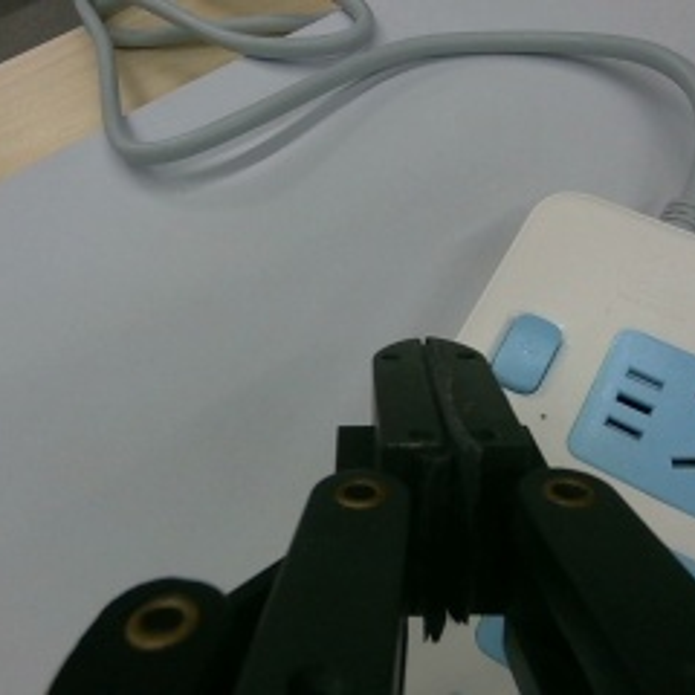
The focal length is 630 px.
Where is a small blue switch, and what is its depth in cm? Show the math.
Position in the image: (525, 351)
Edge pixels: (501, 342), (548, 365)
Span in pixels = √((548 − 501)² + (365 − 342)²) = 52 px
Real span ≈ 1.1 cm
Distance = focal length × real span ÷ span in pixels = 630 × 1.1 ÷ 52 = 13.3 cm
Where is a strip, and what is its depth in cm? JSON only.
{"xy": [687, 291], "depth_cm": 14.7}
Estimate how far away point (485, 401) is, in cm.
8.8
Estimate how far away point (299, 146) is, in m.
0.219
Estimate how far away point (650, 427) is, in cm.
13.2
